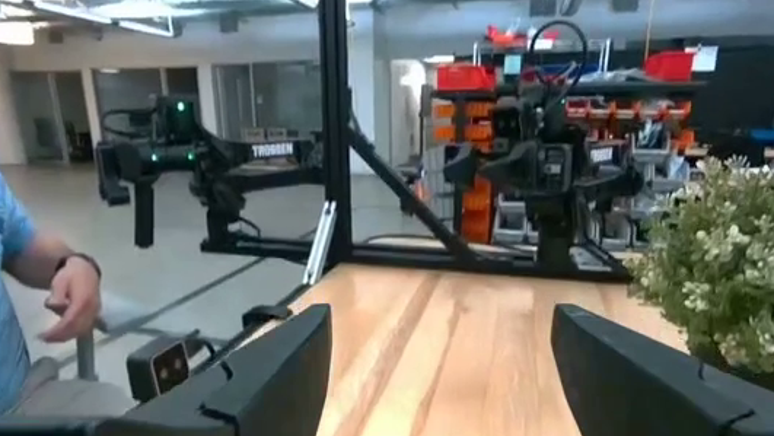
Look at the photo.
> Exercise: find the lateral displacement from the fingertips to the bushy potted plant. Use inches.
8.7 inches right.
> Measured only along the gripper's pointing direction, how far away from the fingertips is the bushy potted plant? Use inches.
Approx. 7.5 inches.
